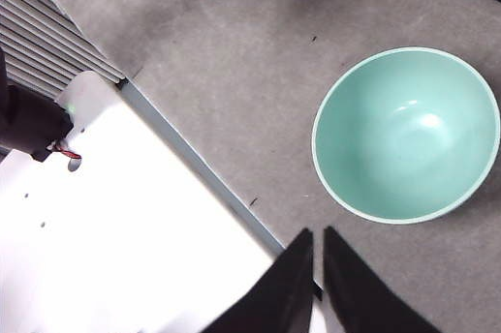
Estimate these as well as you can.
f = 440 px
Q1. Please work out how wide the teal bowl at pixel (406, 131) is. Tell me briefly.
A1. Something like 12.9 centimetres.

Q2. Depth estimate for the teal bowl at pixel (406, 131), please. Tell me briefly.
A2. Looks like 33.5 centimetres.

